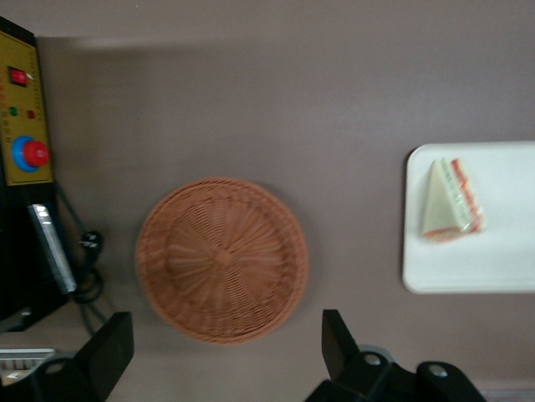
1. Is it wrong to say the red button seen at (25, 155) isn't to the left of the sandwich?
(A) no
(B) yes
B
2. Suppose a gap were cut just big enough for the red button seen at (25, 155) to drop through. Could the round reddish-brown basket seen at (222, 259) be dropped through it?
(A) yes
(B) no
B
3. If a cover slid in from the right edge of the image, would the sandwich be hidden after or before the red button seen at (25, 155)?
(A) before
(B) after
A
